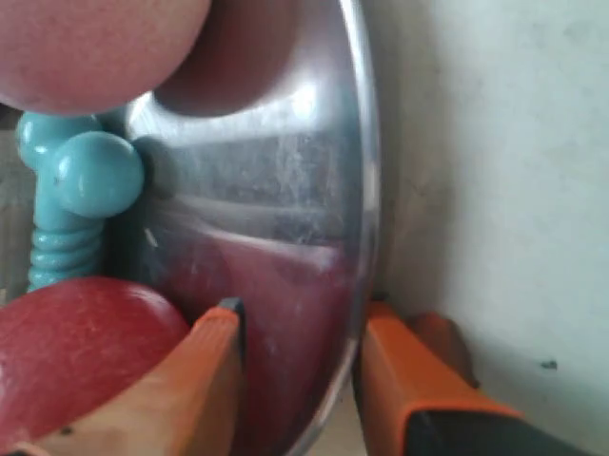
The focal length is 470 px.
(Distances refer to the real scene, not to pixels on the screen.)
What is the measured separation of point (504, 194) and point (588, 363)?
37mm

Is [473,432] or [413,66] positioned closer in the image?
[473,432]

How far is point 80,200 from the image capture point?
165mm

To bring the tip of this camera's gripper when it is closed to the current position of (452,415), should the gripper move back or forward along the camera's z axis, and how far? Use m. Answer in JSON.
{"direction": "back", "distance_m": 0.051}

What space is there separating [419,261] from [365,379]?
3.0 centimetres

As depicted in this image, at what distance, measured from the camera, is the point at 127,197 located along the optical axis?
173mm

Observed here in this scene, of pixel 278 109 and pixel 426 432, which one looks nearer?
pixel 426 432

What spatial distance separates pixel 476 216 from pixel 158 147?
116mm

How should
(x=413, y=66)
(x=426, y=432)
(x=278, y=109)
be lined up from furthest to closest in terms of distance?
(x=278, y=109)
(x=413, y=66)
(x=426, y=432)

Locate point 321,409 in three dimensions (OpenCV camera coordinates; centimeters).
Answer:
(0.5, 5.4, 12.6)

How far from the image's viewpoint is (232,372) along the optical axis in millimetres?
100

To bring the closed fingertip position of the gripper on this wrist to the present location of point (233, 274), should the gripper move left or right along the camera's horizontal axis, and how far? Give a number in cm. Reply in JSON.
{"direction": "left", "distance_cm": 2.2}

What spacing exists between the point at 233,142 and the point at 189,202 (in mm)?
33

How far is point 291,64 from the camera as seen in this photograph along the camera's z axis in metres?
0.124

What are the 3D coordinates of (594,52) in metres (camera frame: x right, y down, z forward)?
(0.053, -0.028, 0.086)

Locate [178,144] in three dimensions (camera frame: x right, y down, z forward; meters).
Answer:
(-0.044, -0.022, 0.164)

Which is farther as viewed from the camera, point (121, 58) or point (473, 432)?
point (121, 58)

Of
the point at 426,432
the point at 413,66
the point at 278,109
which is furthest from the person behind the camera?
the point at 278,109

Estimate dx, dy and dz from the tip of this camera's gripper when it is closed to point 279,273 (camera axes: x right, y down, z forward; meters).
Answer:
(-0.007, -0.013, 0.020)

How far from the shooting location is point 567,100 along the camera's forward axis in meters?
0.090

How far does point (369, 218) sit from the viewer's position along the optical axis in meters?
0.107

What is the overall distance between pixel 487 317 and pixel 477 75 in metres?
0.053

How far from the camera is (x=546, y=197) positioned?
0.094 metres

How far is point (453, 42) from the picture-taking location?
0.333 ft

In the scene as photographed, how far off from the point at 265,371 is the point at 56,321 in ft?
0.212

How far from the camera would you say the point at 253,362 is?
0.496 ft

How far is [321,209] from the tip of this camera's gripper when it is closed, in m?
0.033
